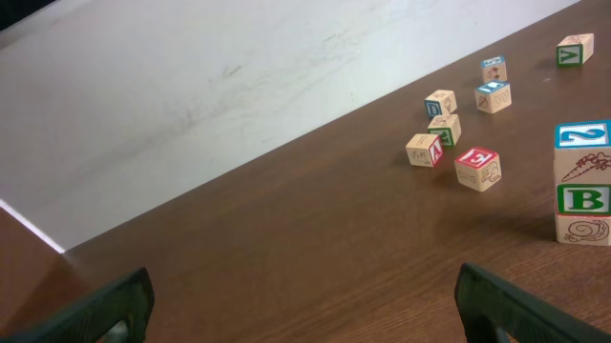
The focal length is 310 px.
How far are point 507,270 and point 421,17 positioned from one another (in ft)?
1.575

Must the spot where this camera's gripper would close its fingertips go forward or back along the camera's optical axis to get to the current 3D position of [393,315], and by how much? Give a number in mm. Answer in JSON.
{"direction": "forward", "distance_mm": 157}

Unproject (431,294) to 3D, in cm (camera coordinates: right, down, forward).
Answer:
(10.2, 10.1, 25.3)

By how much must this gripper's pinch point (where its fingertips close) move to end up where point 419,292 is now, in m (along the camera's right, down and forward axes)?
(0.096, 0.067, 0.164)

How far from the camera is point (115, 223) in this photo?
65.9 centimetres

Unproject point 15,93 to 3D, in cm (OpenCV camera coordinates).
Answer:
(-49.0, -13.2, 51.7)

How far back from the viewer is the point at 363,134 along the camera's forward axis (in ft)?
1.715

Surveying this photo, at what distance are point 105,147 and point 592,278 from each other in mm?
697

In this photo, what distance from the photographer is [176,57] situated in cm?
52.9

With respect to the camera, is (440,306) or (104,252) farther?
(104,252)

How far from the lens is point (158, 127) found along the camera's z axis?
22.82 inches

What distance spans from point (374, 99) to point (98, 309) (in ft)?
1.982

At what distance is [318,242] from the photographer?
361 mm

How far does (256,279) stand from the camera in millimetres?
354

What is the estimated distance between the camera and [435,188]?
34.9cm

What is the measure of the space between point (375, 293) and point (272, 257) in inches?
5.56

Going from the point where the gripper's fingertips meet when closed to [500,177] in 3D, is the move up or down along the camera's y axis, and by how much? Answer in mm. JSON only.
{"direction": "up", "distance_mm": 28}

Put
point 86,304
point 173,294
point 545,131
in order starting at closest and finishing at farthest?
point 86,304 < point 545,131 < point 173,294

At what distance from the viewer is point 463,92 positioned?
19.48 inches

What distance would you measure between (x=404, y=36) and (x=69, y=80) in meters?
0.593

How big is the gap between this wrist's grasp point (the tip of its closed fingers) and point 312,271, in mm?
245

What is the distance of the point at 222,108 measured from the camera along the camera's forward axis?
0.581 meters

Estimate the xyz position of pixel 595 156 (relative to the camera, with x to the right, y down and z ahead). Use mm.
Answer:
(178, -10, 189)

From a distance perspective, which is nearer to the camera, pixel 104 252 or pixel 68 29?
pixel 68 29

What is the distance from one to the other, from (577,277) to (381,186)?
0.209 metres

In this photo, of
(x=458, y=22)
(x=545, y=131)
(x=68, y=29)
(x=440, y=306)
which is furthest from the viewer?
(x=458, y=22)

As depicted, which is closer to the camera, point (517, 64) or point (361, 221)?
point (361, 221)
